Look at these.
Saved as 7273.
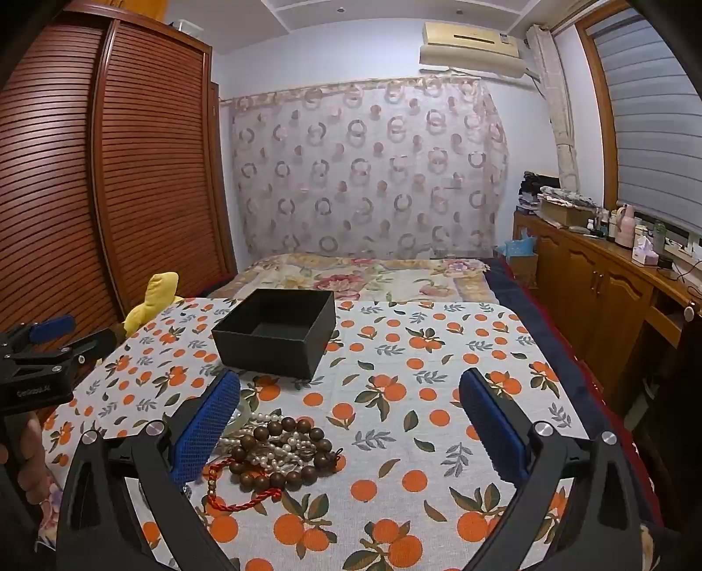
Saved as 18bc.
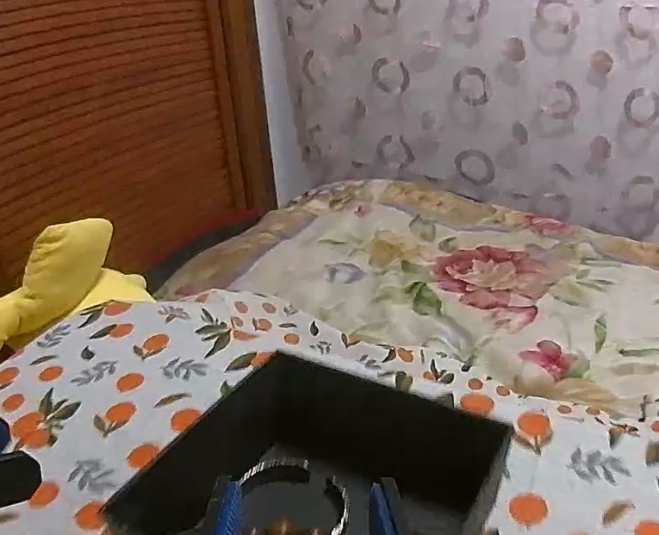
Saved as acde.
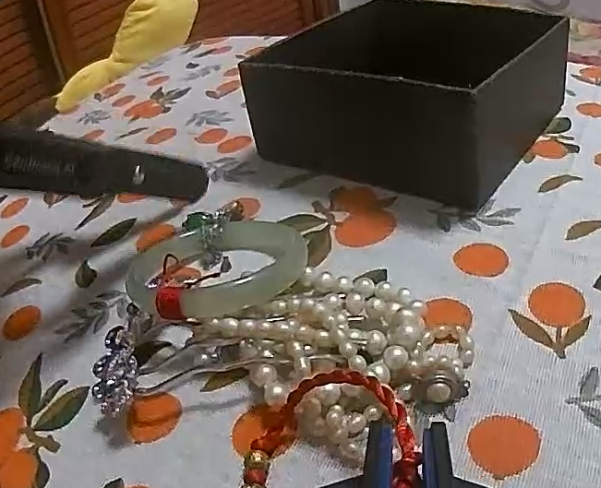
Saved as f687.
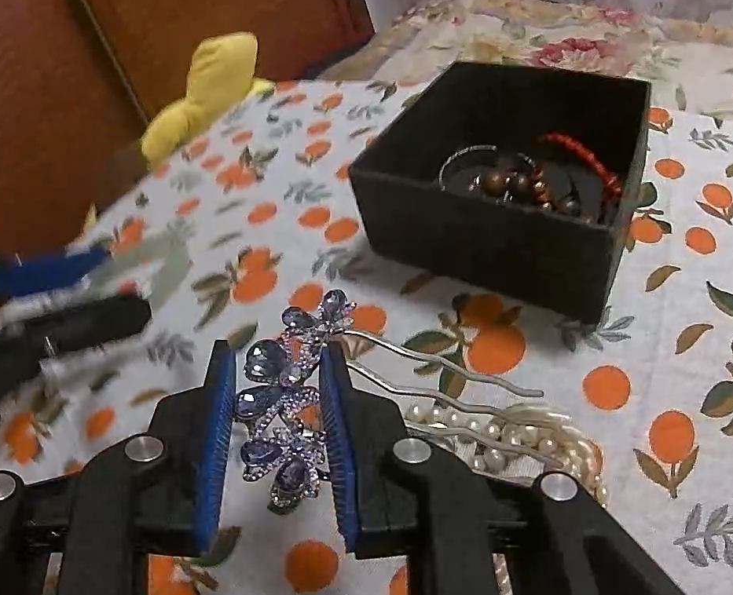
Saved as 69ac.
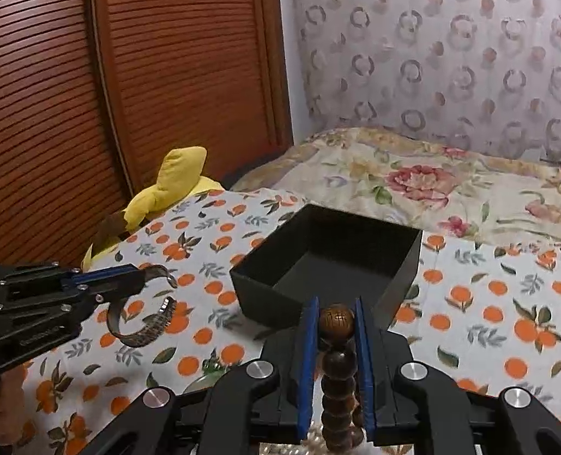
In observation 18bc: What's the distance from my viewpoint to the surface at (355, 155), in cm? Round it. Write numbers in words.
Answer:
Two hundred twenty-five centimetres.
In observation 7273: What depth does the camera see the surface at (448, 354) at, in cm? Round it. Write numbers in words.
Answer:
Thirty-three centimetres.
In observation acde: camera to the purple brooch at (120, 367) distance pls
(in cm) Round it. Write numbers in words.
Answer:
Eighteen centimetres.
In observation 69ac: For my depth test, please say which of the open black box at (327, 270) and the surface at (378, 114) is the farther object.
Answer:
The surface at (378, 114).
